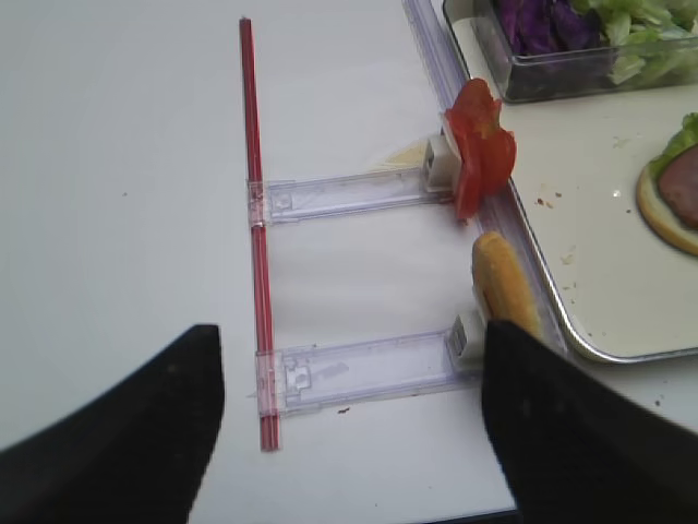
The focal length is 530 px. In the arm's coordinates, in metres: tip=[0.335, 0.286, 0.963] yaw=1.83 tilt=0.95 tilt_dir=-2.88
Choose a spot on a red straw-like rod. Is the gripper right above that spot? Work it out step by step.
Red straw-like rod: pixel (260, 264)
Where the gripper would land: (351, 494)
Gap right in the picture ≈ -0.063 m
Gap up in the picture ≈ 0.146 m
Picture right, in the arm's axes = (cos(yaw), sin(yaw)) = (cos(1.83), sin(1.83)) = (-0.256, 0.967)
Picture up, in the arm's axes = (-sin(yaw), cos(yaw)) = (-0.967, -0.256)
Move = gap right * picture right + gap up * picture up = -0.063 * (-0.256, 0.967) + 0.146 * (-0.967, -0.256) = (-0.125, -0.098) m
Target = tip + move = (0.335, 0.286) + (-0.125, -0.098) = (0.210, 0.188) m
Length of the move = sqrt((-0.125)^2 + (-0.098)^2) = 0.159 m
Lined up (within 0.02 m)? 0.159 >= 0.02, so no
